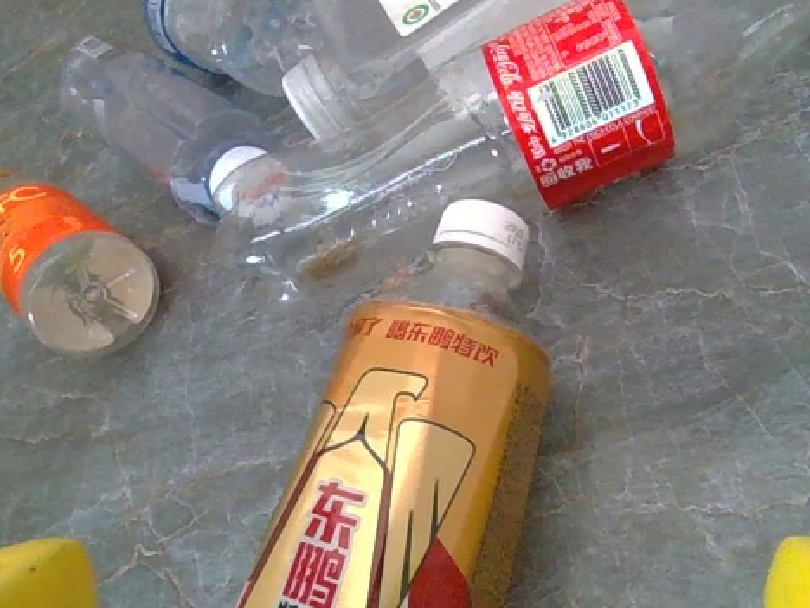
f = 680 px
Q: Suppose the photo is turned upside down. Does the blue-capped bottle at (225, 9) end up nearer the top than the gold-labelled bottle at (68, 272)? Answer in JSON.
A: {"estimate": "no"}
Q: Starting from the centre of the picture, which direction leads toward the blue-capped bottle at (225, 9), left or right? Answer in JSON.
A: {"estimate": "left"}
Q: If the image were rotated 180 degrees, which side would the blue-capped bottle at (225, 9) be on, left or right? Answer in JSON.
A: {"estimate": "right"}
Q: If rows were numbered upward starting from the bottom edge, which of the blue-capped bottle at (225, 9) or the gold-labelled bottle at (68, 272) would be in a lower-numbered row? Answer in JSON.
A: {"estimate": "the gold-labelled bottle"}
